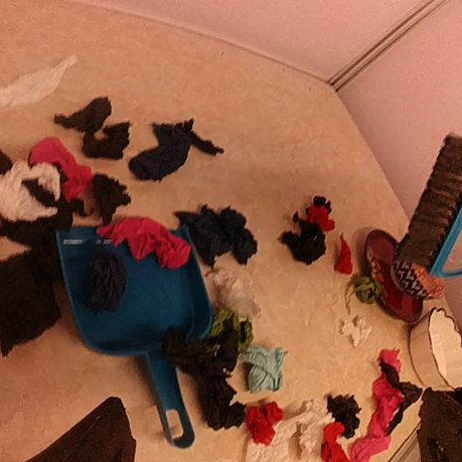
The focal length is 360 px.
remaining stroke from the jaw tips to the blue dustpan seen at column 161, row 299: 17.2 cm
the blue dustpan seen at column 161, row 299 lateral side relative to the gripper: Left
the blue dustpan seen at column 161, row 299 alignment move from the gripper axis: Left 9.1 cm / down 8.0 cm
